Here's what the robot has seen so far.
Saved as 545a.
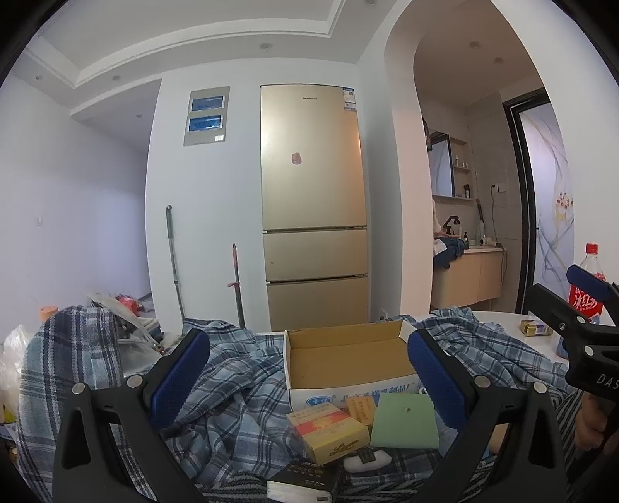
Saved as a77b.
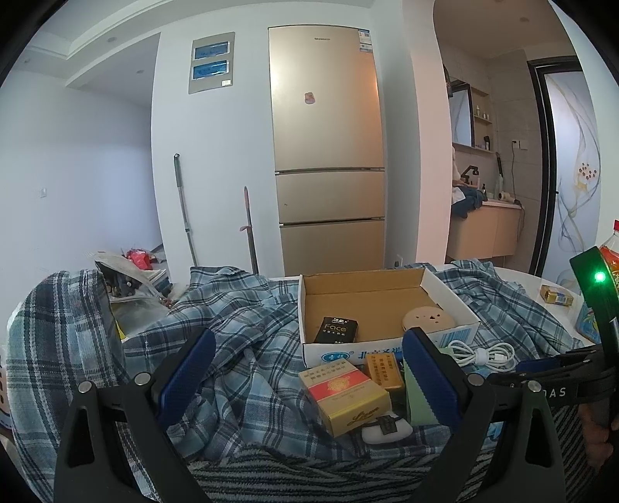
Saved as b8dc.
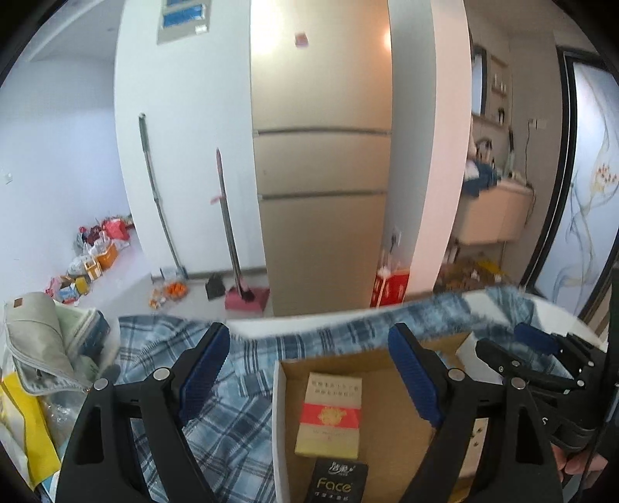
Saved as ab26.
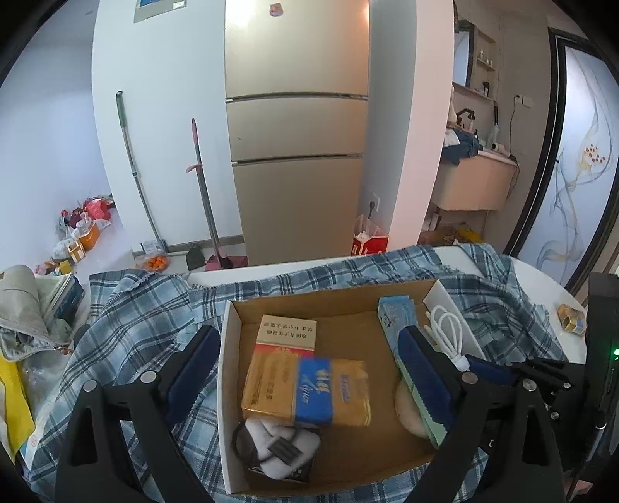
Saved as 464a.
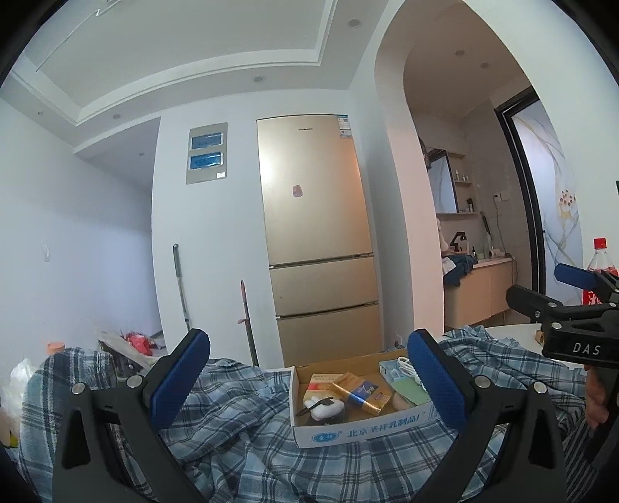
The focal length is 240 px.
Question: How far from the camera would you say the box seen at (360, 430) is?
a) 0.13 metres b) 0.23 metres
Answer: b

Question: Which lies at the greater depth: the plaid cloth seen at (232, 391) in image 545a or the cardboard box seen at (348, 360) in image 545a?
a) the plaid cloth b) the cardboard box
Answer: b

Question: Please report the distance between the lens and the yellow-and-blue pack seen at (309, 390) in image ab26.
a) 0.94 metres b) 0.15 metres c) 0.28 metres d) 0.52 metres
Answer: b

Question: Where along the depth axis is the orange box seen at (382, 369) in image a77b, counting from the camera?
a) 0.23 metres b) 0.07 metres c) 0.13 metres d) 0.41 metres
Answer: a

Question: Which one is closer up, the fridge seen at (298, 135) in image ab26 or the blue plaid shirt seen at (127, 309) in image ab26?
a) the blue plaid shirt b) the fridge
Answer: a

